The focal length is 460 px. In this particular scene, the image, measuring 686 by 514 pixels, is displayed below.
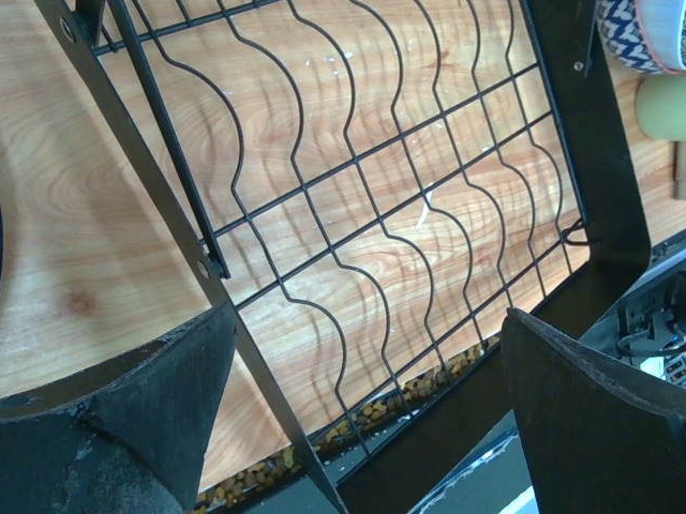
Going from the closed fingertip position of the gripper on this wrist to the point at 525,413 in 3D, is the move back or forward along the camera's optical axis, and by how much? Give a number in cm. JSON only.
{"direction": "back", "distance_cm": 2.7}

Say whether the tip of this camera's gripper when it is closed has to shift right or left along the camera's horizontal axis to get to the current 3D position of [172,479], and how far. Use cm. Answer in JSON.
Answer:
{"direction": "left", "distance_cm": 4.5}

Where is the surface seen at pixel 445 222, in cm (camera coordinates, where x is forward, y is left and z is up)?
(32.1, -7.2, 2.4)

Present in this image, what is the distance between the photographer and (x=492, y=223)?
0.34m

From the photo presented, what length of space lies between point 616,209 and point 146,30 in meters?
0.34

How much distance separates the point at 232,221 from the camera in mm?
249

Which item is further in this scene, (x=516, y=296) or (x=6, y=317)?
(x=516, y=296)

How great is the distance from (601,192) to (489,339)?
0.476 feet

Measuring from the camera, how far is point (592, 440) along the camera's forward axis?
0.284ft

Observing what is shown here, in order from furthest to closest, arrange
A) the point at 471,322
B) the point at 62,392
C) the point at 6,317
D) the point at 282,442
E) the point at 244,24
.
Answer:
1. the point at 471,322
2. the point at 282,442
3. the point at 244,24
4. the point at 6,317
5. the point at 62,392

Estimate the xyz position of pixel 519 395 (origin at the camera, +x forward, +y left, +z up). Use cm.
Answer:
(12.8, -5.0, -3.9)

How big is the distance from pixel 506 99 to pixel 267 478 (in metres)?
0.31

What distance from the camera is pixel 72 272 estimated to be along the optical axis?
0.22 m

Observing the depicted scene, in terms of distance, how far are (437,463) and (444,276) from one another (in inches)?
4.86

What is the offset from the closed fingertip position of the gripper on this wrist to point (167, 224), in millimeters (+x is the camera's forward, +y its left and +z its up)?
(81, 93, 35)

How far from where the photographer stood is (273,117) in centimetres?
25.8

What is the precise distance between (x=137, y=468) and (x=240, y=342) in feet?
0.51

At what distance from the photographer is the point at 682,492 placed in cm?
6.2

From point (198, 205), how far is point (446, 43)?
216mm

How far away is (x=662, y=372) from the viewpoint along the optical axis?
48.3cm

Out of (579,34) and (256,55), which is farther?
(579,34)

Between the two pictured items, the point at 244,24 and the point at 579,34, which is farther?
the point at 579,34

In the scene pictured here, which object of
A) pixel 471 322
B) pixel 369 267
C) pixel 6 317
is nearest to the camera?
pixel 6 317

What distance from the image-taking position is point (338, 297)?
0.28 metres

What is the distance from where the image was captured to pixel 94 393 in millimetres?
79

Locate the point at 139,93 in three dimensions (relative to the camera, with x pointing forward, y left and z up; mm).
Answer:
(226, 96, 78)

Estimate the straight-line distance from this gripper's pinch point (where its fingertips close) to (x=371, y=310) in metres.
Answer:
0.15
